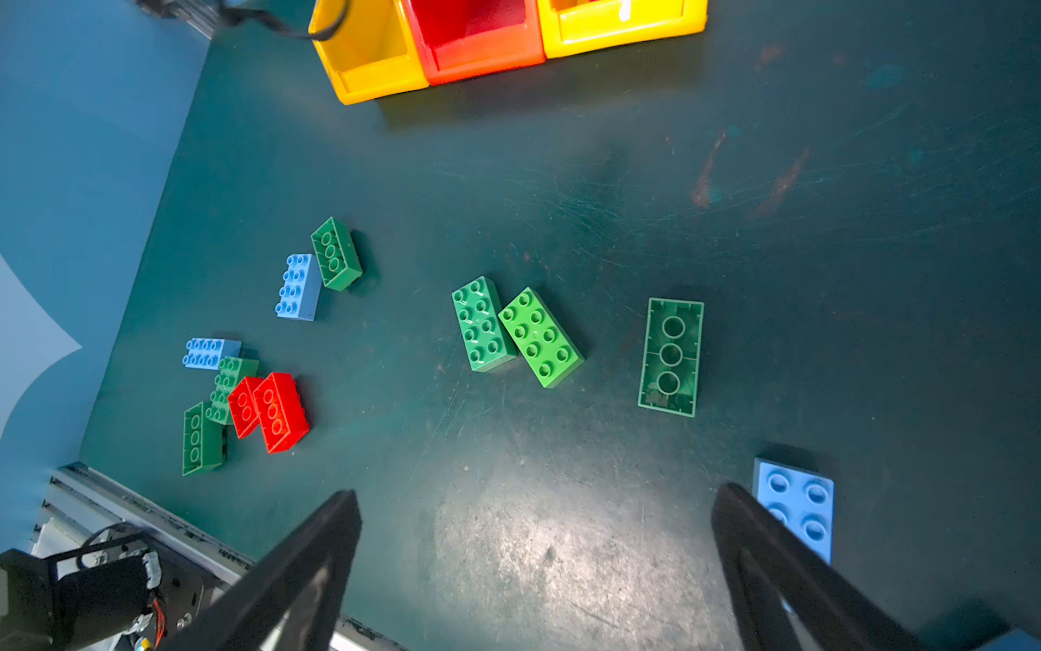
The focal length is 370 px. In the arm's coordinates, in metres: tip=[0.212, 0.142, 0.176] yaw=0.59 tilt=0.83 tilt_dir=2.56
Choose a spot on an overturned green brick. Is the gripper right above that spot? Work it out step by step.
Overturned green brick: pixel (670, 357)
Where the gripper would land: (616, 451)
Error right in the image ≈ 0.040 m
Error up in the image ≈ 0.053 m
Image right, in the arm's axes = (cos(yaw), sin(yaw)) = (cos(0.59), sin(0.59)) = (0.831, 0.556)
Image up, in the arm's axes = (-sin(yaw), cos(yaw)) = (-0.556, 0.831)
Move = error right × image right + error up × image up = 0.040 × (0.831, 0.556) + 0.053 × (-0.556, 0.831) = (0.004, 0.066) m
Goal = tip + move = (0.212, 0.142) + (0.004, 0.066) = (0.216, 0.208) m
Distance to move = √(0.004² + 0.066²) = 0.066 m
Lined up (within 0.02 m)? 0.066 ≥ 0.02, so no
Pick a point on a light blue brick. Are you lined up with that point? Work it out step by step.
Light blue brick: pixel (800, 502)
Where the gripper would land: (616, 451)
Error right in the image ≈ 0.094 m
Error up in the image ≈ -0.020 m
Image right, in the arm's axes = (cos(yaw), sin(yaw)) = (cos(0.59), sin(0.59)) = (0.831, 0.556)
Image up, in the arm's axes = (-sin(yaw), cos(yaw)) = (-0.556, 0.831)
Move = error right × image right + error up × image up = 0.094 × (0.831, 0.556) + (-0.020) × (-0.556, 0.831) = (0.089, 0.036) m
Goal = tip + move = (0.212, 0.142) + (0.089, 0.036) = (0.301, 0.178) m
Distance to move = √(0.089² + 0.036²) = 0.096 m
Lined up (within 0.02 m)? 0.096 ≥ 0.02, so no
